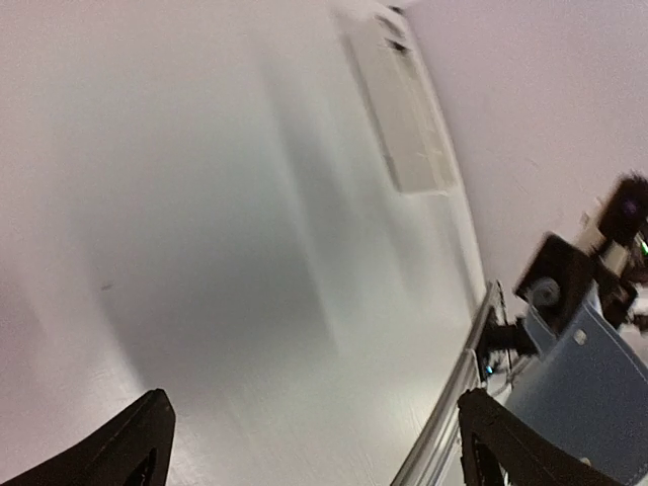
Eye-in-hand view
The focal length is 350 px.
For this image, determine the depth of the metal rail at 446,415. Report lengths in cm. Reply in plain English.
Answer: The camera depth at the metal rail at 446,415 is 47.3 centimetres.
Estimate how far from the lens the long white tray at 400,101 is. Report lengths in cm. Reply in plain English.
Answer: From where the picture was taken, the long white tray at 400,101 is about 41.8 centimetres away.
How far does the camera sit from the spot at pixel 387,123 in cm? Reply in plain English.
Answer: From where the picture was taken, the spot at pixel 387,123 is about 42.6 centimetres away.
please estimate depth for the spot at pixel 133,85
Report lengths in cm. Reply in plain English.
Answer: From where the picture was taken, the spot at pixel 133,85 is about 20.3 centimetres away.
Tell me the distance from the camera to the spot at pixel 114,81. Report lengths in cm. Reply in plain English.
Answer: Looking through the camera, the spot at pixel 114,81 is about 19.2 centimetres away.
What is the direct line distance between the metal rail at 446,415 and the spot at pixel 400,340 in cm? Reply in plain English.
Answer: The segment joining the metal rail at 446,415 and the spot at pixel 400,340 has a length of 18.9 centimetres.
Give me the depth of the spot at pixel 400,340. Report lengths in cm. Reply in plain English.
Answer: In camera coordinates, the spot at pixel 400,340 has a depth of 41.9 centimetres.
